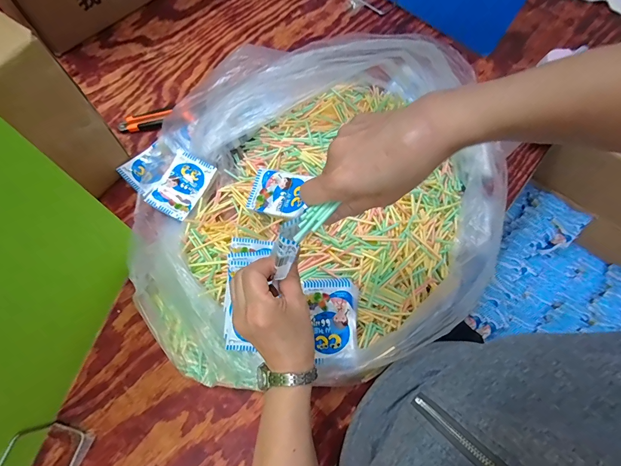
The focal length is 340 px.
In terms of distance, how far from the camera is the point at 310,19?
0.78 meters

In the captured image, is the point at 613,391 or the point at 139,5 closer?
the point at 613,391

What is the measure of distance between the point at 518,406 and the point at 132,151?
2.171ft

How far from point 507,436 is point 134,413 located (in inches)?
18.51

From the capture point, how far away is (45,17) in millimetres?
644

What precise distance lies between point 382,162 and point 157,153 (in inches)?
19.21

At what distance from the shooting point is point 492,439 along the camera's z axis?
211 millimetres

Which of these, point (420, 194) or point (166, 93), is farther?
point (166, 93)

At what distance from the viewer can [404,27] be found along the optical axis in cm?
82.0

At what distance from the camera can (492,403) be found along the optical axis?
0.23m

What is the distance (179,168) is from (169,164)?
0.03 meters

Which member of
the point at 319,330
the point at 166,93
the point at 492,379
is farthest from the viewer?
the point at 166,93

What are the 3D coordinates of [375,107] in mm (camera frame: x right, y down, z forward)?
(125, -240, 645)

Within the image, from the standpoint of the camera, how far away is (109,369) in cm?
49.2

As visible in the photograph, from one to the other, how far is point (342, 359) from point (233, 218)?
0.29m

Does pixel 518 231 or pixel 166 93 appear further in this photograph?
pixel 518 231

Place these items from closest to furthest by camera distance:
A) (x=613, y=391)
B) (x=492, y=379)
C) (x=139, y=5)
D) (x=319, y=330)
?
(x=613, y=391)
(x=492, y=379)
(x=319, y=330)
(x=139, y=5)

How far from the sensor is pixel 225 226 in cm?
54.7

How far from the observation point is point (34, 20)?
0.64m

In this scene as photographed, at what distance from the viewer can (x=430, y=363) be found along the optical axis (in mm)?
410

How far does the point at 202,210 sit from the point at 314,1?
0.61m

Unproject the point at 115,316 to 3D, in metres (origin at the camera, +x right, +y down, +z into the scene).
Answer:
(-0.299, 0.127, 0.518)

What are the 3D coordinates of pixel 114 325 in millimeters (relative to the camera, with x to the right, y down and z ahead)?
(-297, 140, 514)
